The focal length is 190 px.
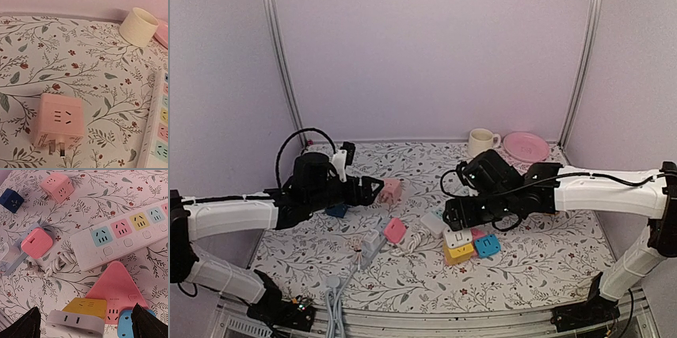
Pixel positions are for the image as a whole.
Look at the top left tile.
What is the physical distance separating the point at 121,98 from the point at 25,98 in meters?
0.193

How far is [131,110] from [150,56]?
233 millimetres

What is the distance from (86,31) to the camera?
1.611 feet

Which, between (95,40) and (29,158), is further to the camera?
(95,40)

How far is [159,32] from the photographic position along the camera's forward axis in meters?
0.666

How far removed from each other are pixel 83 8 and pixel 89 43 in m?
0.155

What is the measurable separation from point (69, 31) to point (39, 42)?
0.324 ft

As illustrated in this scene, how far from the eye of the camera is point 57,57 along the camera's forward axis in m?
0.390

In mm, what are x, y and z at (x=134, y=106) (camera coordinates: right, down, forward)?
(104, 47, 379)

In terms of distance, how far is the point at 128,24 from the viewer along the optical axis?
1.668ft

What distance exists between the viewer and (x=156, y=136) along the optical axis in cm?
31.0

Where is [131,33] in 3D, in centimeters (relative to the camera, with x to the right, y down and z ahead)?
(13.5, -14.2, 51.0)

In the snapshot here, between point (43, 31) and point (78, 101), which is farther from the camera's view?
point (43, 31)

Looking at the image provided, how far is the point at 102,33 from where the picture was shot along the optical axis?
0.512m

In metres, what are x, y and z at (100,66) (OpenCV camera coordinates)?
(0.037, -0.039, 0.420)

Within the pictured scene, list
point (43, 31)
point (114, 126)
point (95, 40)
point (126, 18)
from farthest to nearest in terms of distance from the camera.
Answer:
point (126, 18) → point (95, 40) → point (43, 31) → point (114, 126)

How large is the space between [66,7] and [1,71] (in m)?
0.299

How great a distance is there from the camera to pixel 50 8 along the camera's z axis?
49.9 cm

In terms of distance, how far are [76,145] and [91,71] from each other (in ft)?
0.602

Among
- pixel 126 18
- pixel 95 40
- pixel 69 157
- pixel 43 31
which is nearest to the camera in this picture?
pixel 69 157

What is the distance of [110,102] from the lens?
36.5cm

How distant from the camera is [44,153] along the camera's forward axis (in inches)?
10.09

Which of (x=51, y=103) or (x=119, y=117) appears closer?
(x=51, y=103)
